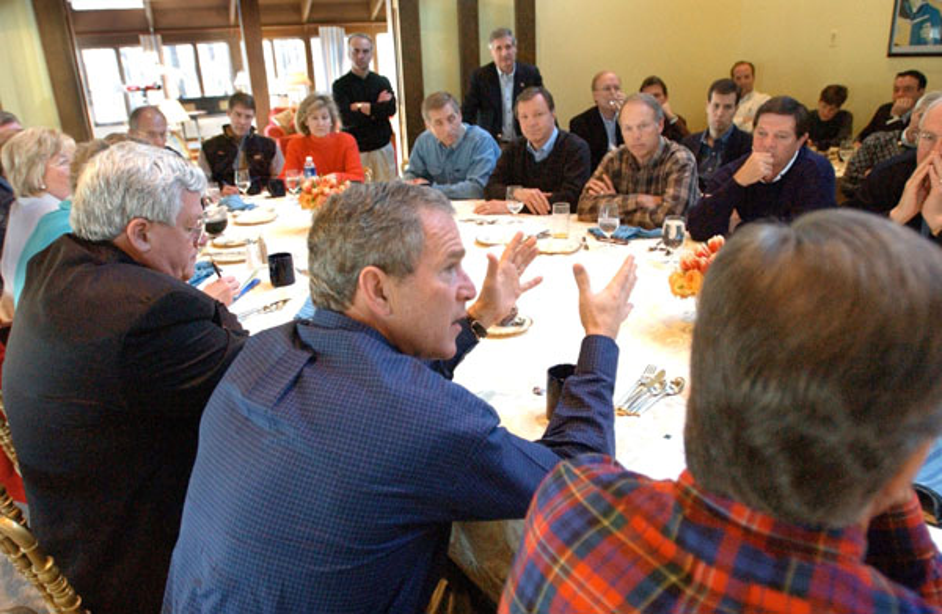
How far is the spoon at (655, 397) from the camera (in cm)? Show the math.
Edge pixels: (634, 413), (685, 386)
Physical span across the view: about 12.6 cm
Apparent span = sqrt((685 - 634)^2 + (413 - 386)^2) = 58 px
Focal length: about 640 px
Distance = focal length * physical span / apparent span = 640 * 12.6 / 58 = 139.0 cm
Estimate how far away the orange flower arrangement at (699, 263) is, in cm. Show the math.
Edge pixels: (715, 235), (682, 298)
Physical span across the view: about 18.4 cm
Apparent span = sqrt((715 - 682)^2 + (298 - 235)^2) = 71 px
Distance = focal length * physical span / apparent span = 640 * 18.4 / 71 = 165.9 cm
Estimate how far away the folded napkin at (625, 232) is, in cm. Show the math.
Edge pixels: (589, 233), (661, 233)
Physical span across the view: about 29.7 cm
Apparent span = 661 - 589 = 72 px
Distance = focal length * physical span / apparent span = 640 * 29.7 / 72 = 264.0 cm
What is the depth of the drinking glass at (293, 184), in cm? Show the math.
Edge pixels: (292, 169), (292, 197)
Physical span across the view: about 16.4 cm
Apparent span = 197 - 169 = 28 px
Distance = focal length * physical span / apparent span = 640 * 16.4 / 28 = 374.9 cm
